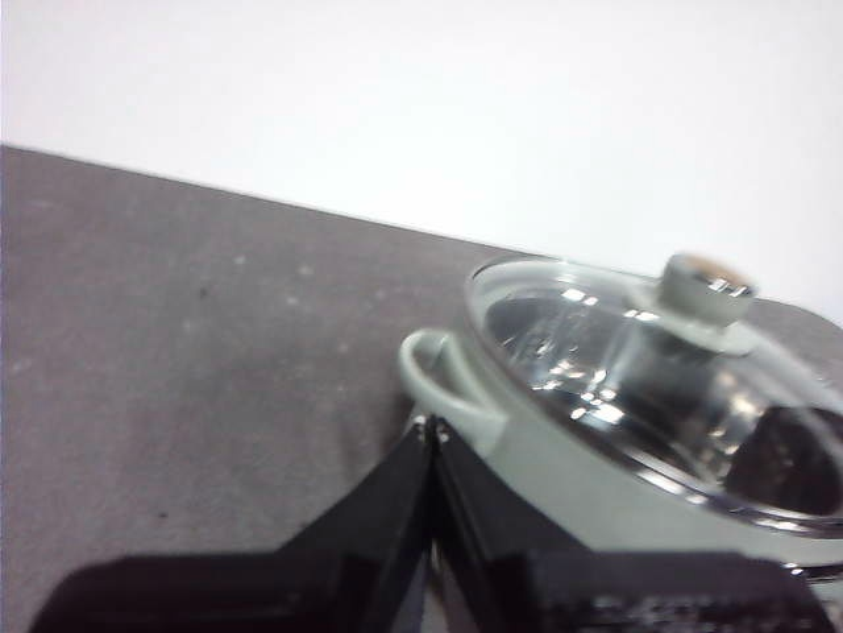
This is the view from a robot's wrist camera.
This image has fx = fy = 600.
From the camera's point of view, which way should the gripper move to reach the lid, right or left?
(A) right
(B) left
A
To keep the part of the pot at pixel column 630, row 412 in the shot while discarding one half, left or right, which half goes?
(A) right
(B) left
B
Which direction in the picture, left or right, would the lid travel if it were pushed directly toward the gripper?
(A) right
(B) left
B
